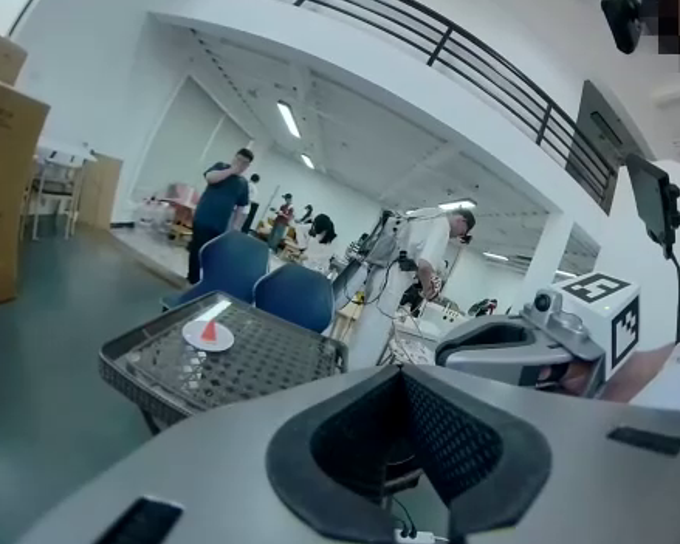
depth from camera for the slice located at 209,327 771 millimetres.
Judging from the image, how far is the slice located at 209,327 from pixel 563,289? 910 millimetres.
Now find how far pixel 299,310 is from pixel 261,267. 401 millimetres.
depth from camera for pixel 563,289 177 millimetres.
Next: depth of pixel 519,96 minus depth of pixel 195,400. 1151 millimetres.
Pixel 195,400 to pixel 519,96, how far? 3344 millimetres.
How far away does pixel 261,267 sit from the point where this was shot? 1495 millimetres.
Depth check: is pixel 578,344 in front of pixel 299,310 from the camera's point of view? Yes or no? Yes.
